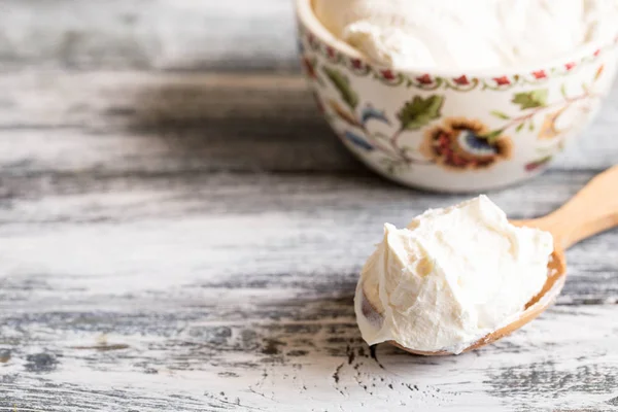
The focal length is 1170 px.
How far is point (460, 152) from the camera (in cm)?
39.4
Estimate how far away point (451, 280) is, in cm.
33.1
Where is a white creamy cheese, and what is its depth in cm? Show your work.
Location: (451, 276)
Opposite edges: (356, 315), (550, 237)
Apparent size = sqrt((550 - 356)^2 + (315 - 237)^2) = 209 px
Real size ≈ 6.1 cm
Depth = focal length * real size / apparent size = 1170 * 6.1 / 209 = 34.1 cm
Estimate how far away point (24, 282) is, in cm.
39.8
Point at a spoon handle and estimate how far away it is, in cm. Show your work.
Location: (585, 211)
Opposite edges: (554, 237), (617, 184)
Apparent size = sqrt((617 - 554)^2 + (237 - 184)^2) = 82 px
Real size ≈ 2.7 cm
Depth = focal length * real size / apparent size = 1170 * 2.7 / 82 = 38.5 cm
